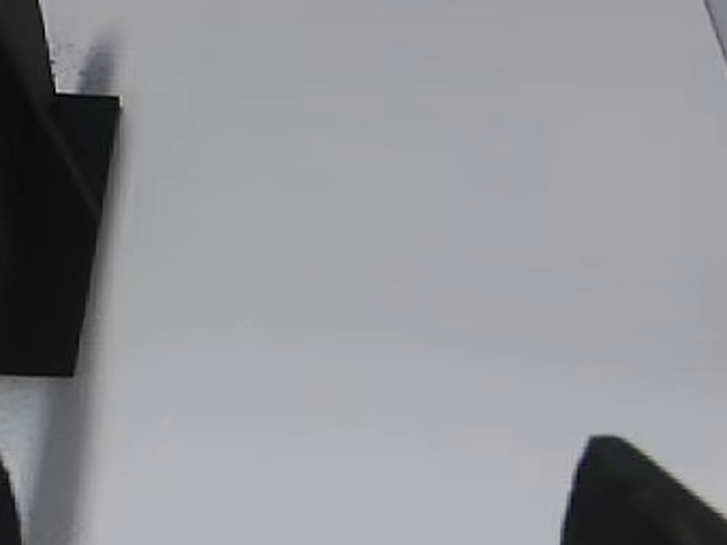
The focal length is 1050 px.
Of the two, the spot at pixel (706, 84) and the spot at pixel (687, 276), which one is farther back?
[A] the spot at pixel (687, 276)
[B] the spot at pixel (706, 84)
[B]

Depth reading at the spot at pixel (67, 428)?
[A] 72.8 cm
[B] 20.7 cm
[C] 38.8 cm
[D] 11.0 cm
[C]

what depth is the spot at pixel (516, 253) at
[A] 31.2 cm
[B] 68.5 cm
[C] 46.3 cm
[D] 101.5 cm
[C]

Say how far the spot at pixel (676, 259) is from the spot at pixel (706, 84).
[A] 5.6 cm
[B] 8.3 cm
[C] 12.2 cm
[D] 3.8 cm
[C]

